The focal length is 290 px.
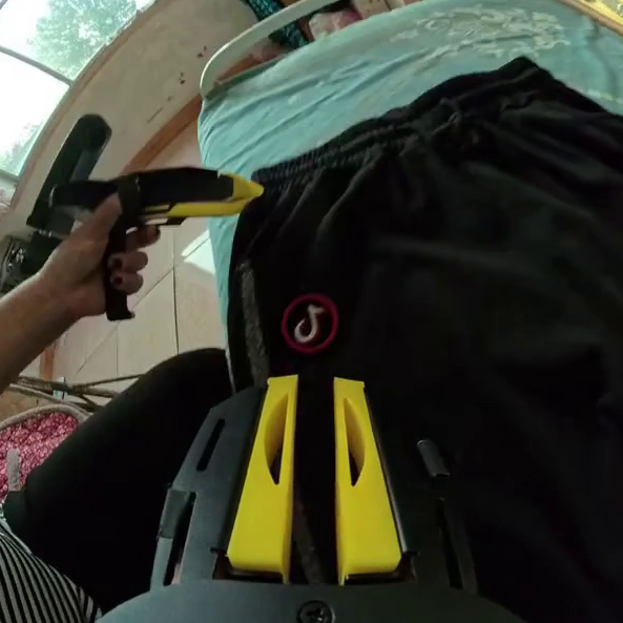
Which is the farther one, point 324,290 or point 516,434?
point 324,290

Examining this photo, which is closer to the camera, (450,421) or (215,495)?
(215,495)

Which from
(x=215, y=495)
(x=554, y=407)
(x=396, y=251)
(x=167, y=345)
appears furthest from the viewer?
(x=167, y=345)

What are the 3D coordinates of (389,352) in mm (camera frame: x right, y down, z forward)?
(43, 22, 160)

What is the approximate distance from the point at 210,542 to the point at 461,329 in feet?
0.485

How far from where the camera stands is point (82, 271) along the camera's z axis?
19.2cm

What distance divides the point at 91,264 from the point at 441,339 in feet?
0.814

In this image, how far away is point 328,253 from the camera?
20.0 centimetres

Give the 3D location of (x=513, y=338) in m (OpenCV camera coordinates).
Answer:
(0.103, 0.008, 0.132)

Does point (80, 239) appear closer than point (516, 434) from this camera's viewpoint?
No

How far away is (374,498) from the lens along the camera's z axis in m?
0.063

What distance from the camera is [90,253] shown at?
0.631 feet

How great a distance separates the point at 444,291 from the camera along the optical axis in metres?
0.158

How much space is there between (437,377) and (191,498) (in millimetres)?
128

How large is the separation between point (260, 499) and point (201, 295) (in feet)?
4.185

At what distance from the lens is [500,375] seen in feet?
0.424

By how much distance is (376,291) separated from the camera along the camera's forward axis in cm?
17.8

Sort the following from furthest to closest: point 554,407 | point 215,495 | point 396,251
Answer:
point 396,251 → point 554,407 → point 215,495

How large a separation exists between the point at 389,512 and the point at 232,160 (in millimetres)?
469

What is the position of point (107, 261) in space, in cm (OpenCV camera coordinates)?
(-16.2, -5.0, 21.1)

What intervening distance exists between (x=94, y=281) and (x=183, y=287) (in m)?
1.186

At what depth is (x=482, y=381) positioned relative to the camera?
13.2 cm

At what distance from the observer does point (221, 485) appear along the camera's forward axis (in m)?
0.066
